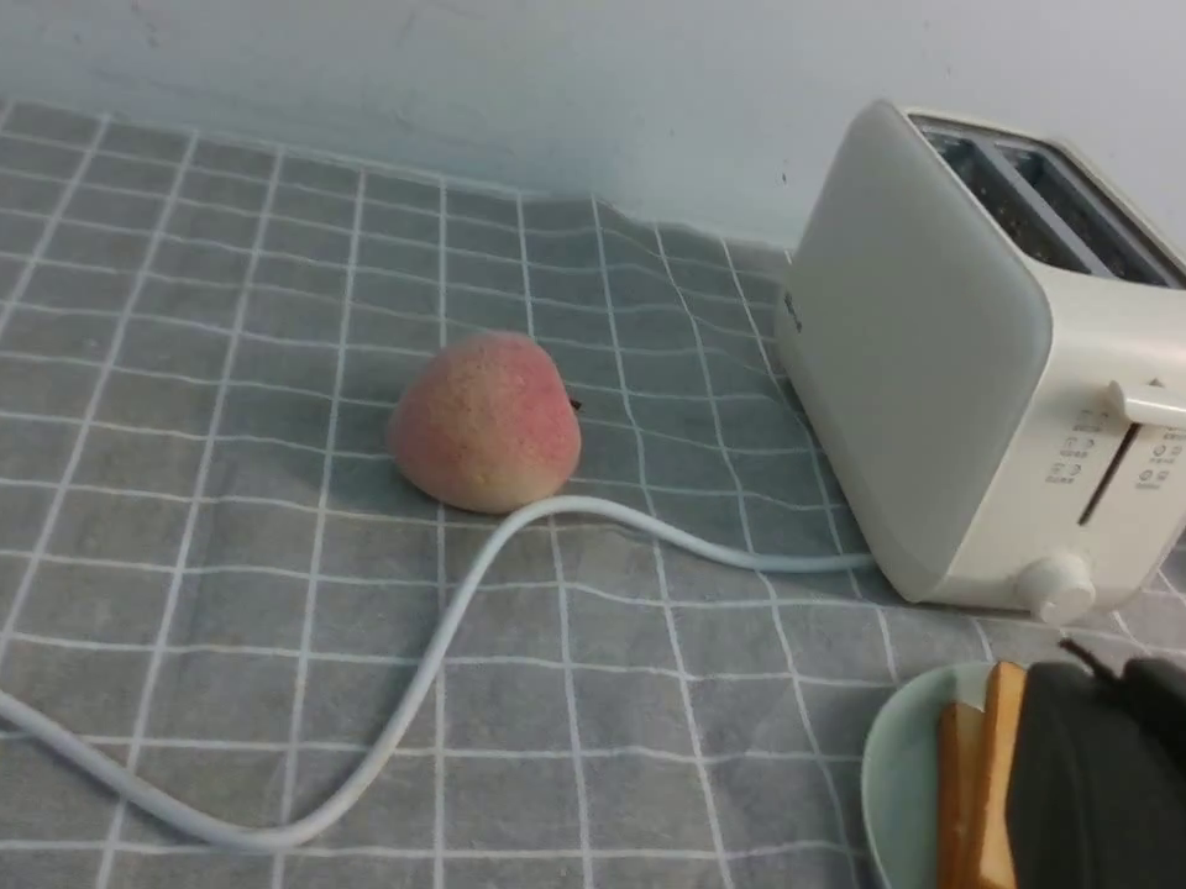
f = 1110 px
The plate located at column 903, row 736 lies at a distance from the fuzzy pink peach located at column 481, row 434 of about 200 mm.
Side to side, the width of the fuzzy pink peach is about 73 mm.
From the viewpoint of this photo, the plate is 427 mm away.
Judging by eye, the fuzzy pink peach is 436 mm from the camera.
